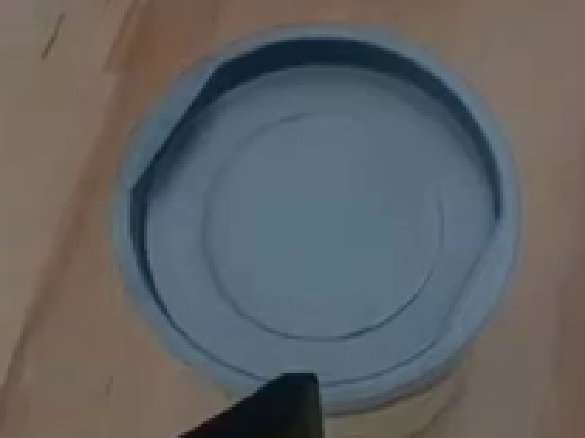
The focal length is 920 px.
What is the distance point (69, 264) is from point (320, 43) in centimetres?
10.7

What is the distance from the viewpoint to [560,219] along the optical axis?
23.2 centimetres

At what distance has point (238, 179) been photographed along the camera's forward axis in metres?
0.161

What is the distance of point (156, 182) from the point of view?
0.517 ft

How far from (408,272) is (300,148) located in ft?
0.095

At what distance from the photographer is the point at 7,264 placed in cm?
24.3

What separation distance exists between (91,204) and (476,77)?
0.105m

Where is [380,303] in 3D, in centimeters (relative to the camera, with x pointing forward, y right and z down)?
(15.1, 1.5, 1.4)

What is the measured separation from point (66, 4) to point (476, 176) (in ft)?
0.507

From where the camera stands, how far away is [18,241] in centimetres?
24.5

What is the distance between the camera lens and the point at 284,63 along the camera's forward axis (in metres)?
0.165

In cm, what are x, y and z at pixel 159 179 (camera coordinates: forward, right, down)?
(15.8, -2.0, -0.6)

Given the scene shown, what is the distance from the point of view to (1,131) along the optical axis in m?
0.257

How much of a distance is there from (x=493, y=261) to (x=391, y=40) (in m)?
0.043

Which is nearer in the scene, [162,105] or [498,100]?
[162,105]

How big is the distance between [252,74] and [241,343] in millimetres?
47

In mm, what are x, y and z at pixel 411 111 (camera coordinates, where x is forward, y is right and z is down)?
(161, 21, -19)

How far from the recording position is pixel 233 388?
14.3cm

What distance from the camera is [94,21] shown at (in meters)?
0.266
